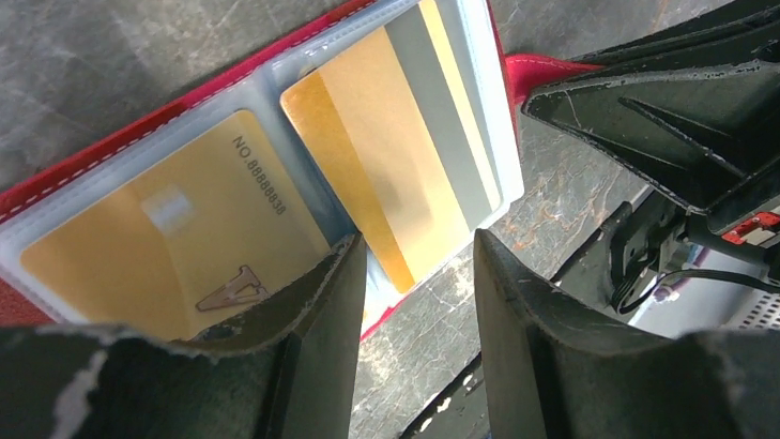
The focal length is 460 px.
Prompt: If I wanted my jaws lined up with the tan-orange card at [201, 236], how far would I slide sideways? Use mm.
Response: 53 millimetres left

